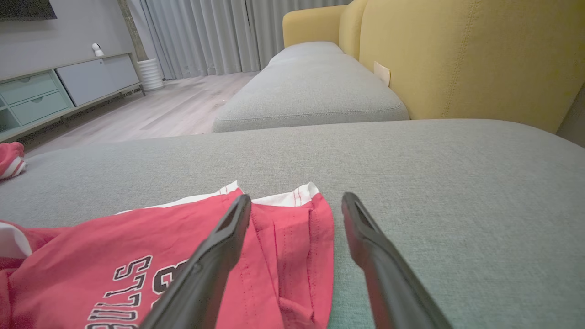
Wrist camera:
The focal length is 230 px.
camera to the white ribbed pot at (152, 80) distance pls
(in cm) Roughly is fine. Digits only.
298
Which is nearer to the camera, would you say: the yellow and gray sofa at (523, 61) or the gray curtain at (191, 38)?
yellow and gray sofa
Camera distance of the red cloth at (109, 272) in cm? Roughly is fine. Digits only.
15
